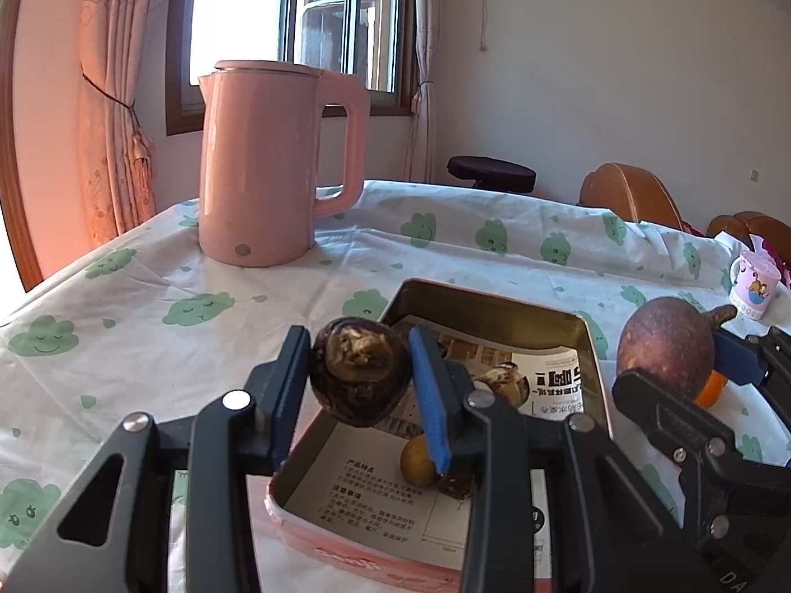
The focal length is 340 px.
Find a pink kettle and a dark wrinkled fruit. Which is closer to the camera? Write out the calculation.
Pink kettle: at (268, 163), depth ≈ 33.0 cm
Dark wrinkled fruit: at (361, 384), depth ≈ 10.5 cm
Comparison: 10.5 < 33.0
Answer: dark wrinkled fruit
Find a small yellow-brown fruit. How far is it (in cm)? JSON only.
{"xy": [417, 466], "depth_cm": 14.1}
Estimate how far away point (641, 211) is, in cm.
102.8
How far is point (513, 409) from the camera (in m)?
0.072
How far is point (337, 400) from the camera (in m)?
0.106
